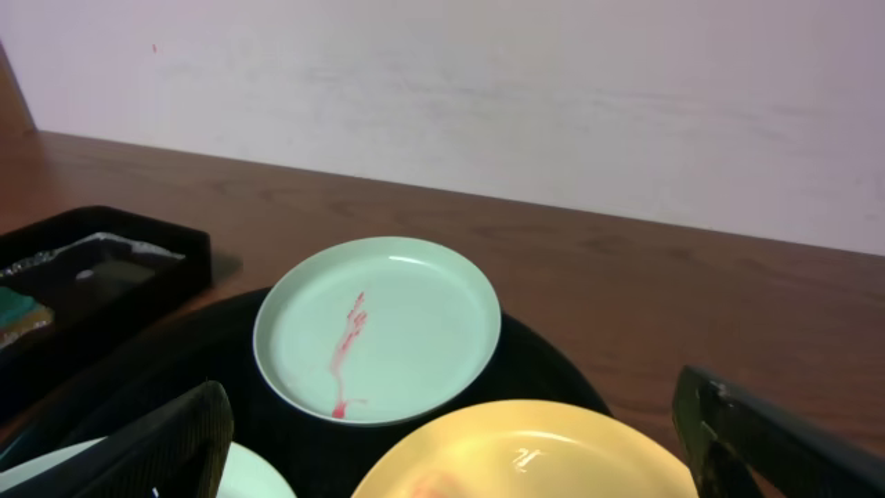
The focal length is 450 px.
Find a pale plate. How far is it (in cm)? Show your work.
Position in the image: (379, 320)
Edges: (255, 355), (497, 306)
Size in pixels = √((497 − 255)² + (355 − 306)²) = 247 px
Real size ≈ 17.9 cm
Distance = focal length × real size ÷ size in pixels = 450 × 17.9 ÷ 247 = 32.6 cm
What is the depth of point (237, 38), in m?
0.619
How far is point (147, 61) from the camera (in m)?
0.685
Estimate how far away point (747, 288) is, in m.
0.454
